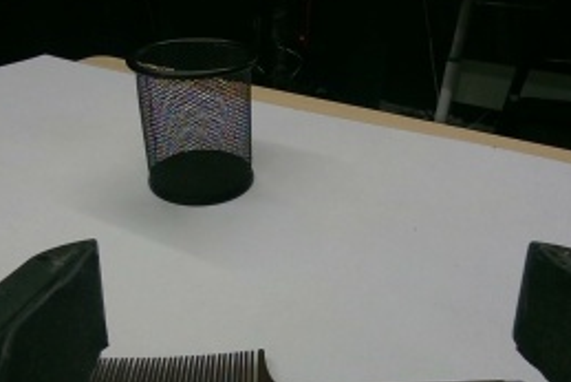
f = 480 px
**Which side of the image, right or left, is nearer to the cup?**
Left.

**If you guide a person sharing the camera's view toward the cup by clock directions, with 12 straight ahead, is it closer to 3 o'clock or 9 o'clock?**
9 o'clock.

